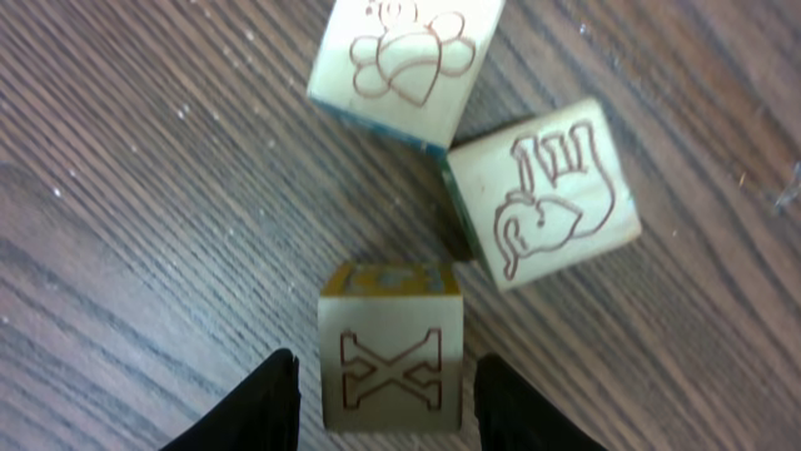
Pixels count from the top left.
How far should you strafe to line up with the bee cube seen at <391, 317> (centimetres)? left: 0.1
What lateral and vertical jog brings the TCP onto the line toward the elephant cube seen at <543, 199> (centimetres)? right: 2.8 and up: 4.3
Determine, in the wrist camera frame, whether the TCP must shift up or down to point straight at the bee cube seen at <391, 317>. up
